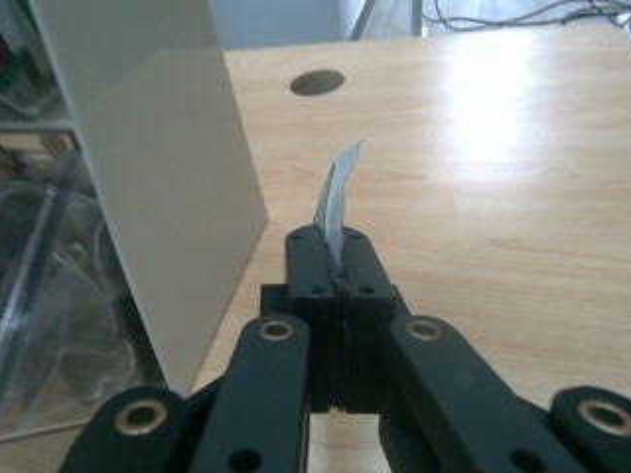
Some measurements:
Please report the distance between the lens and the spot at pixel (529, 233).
233mm
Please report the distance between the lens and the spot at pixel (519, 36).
392mm
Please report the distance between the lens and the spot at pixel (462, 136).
301mm
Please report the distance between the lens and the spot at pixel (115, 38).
130mm
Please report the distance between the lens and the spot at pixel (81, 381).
148mm
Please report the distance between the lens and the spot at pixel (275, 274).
238mm
